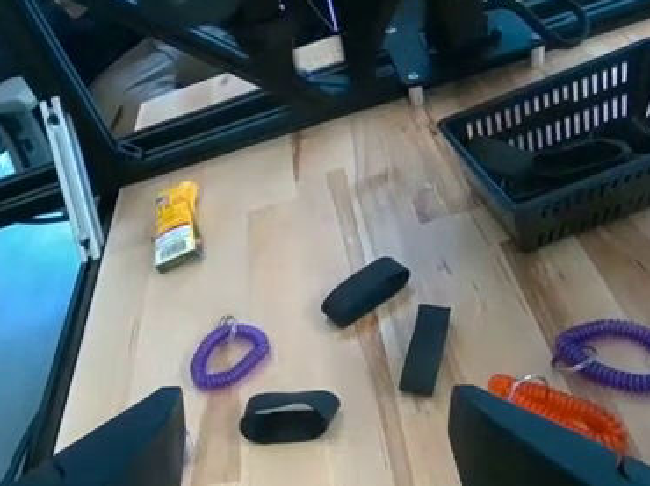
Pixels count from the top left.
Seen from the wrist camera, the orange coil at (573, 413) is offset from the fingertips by 135 millimetres to the right.
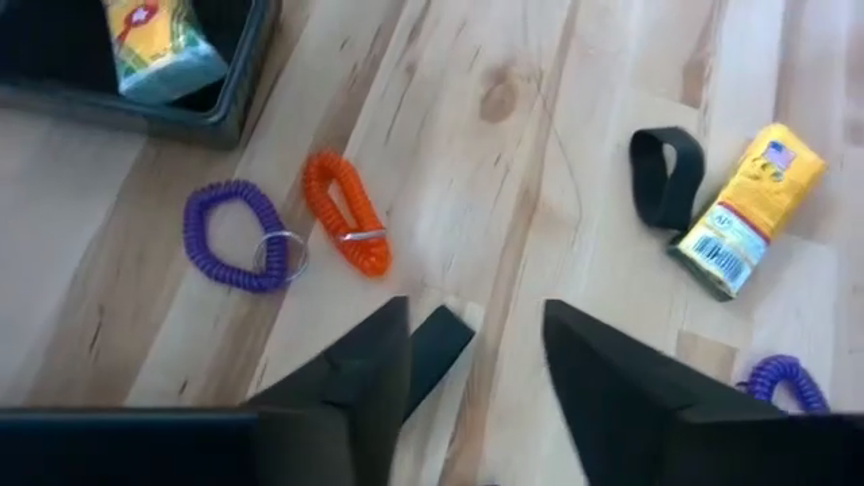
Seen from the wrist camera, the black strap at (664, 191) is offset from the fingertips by 100 millimetres to the right.
